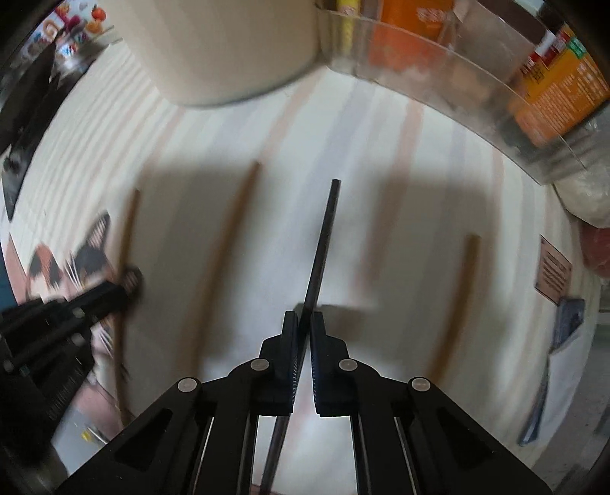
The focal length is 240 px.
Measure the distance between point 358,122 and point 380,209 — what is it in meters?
0.067

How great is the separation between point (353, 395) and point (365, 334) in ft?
0.234

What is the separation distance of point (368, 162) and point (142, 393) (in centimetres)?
24.7

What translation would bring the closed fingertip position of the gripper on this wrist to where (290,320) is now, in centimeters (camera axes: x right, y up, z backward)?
(-0.8, 0.7, 2.0)

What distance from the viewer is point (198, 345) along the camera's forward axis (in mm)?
137

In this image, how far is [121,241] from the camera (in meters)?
0.148

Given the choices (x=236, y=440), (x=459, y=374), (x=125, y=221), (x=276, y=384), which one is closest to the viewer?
(x=236, y=440)

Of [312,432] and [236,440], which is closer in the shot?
[236,440]

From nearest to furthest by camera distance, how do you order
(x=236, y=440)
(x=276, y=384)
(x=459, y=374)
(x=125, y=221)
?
1. (x=236, y=440)
2. (x=276, y=384)
3. (x=459, y=374)
4. (x=125, y=221)

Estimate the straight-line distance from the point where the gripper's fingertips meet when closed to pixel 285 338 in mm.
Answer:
38

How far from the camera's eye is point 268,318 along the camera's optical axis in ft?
0.449

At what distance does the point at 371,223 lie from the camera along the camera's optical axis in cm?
13.8

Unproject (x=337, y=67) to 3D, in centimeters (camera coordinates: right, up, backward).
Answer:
(2.7, 15.7, -14.6)

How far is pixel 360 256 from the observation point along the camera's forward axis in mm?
137

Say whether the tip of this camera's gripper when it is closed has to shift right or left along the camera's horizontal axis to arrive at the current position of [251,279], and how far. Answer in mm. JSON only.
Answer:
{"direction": "left", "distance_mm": 33}

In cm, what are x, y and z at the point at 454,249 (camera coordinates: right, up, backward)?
(9.8, 0.6, -13.4)

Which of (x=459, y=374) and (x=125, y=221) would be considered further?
(x=125, y=221)

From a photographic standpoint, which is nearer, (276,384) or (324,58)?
(276,384)

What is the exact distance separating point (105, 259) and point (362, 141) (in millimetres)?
223

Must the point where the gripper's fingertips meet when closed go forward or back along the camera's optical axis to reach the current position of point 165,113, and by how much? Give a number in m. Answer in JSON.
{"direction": "forward", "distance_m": 0.028}

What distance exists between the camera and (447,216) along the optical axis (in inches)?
5.35

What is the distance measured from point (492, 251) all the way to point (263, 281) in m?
0.162

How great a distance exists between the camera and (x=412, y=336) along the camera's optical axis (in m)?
0.131

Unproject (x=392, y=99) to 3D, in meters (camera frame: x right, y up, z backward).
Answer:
(0.068, 0.124, -0.145)

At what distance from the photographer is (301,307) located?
13.6 cm

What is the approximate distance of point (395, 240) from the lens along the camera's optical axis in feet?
0.449

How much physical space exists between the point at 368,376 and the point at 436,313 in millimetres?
89
